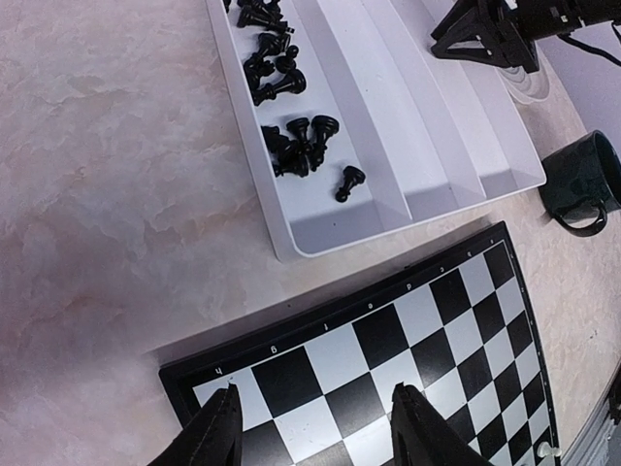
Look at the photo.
(1) camera to the point at (579, 357) distance pls
Solution: ~0.297m.
(2) How far does the camera sit from the point at (37, 159)?
Solution: ~0.164m.
(3) Judging from the image, how far is the point at (582, 233) from the point at (37, 159)?
Solution: ~0.452m.
(4) Could you work out the distance between the point at (579, 357) and the point at (83, 315)?
Solution: ~0.473m.
(5) What's the depth of the point at (348, 313) in this frame?
Solution: ~0.195m.
(6) How much further away from here is the point at (582, 233) than the point at (466, 407)?
Solution: ~0.056m.
(7) is the camera less than 0.08m away from the point at (83, 315)
Return a boolean.
Solution: False
